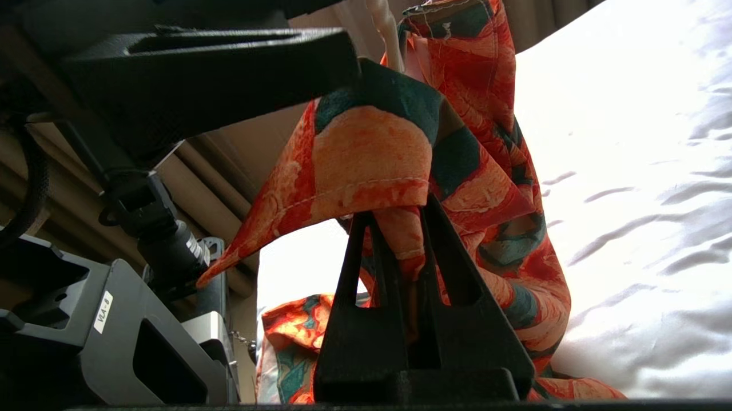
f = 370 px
> Taking depth into account, what's the distance between the surface at [330, 264] and the surface at [583, 330], in mm?
358 mm.
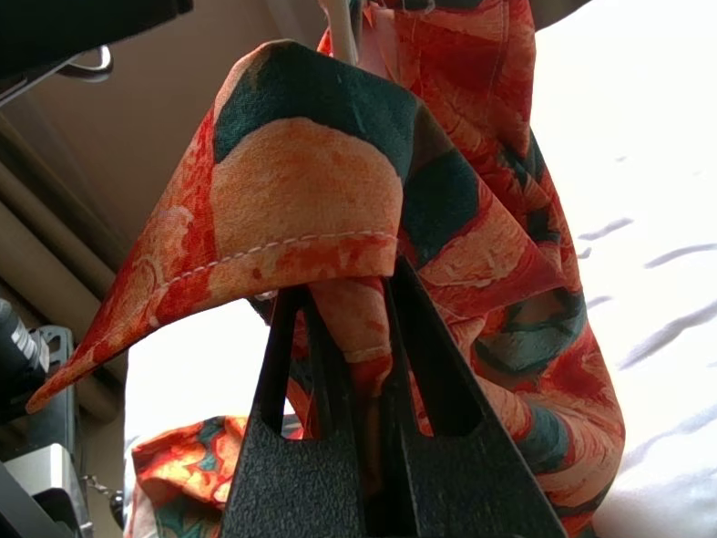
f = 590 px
> Taking depth into account, what's the distance between the surface at [96, 192] and the surface at [654, 536], in mm?
1354 mm.
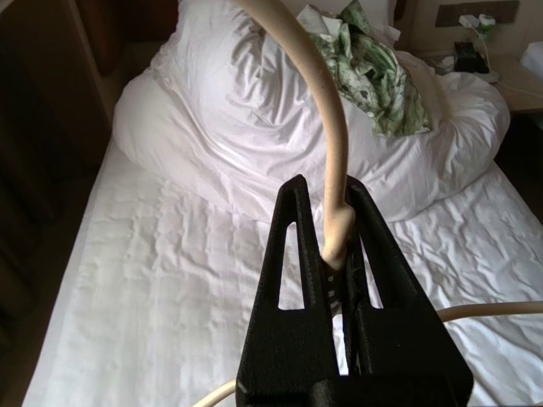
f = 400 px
> Taking depth into account, what's the distance between the surface at [525, 47] and the surface at [517, 255], in mm?
1463 mm.
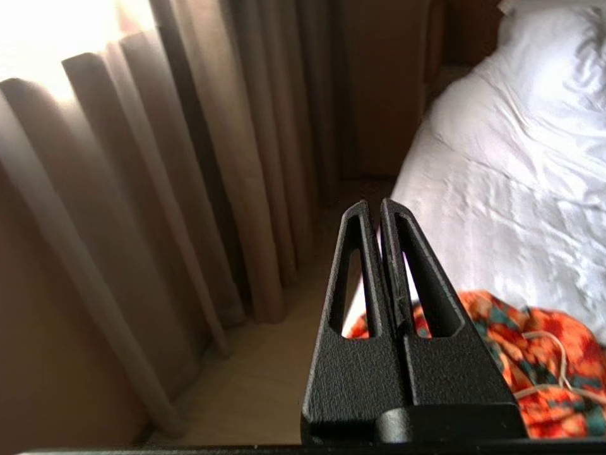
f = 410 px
> Taking depth into account, what's the distance between the surface at [529, 145] and the shirt at [541, 366], in mm?
736 mm.
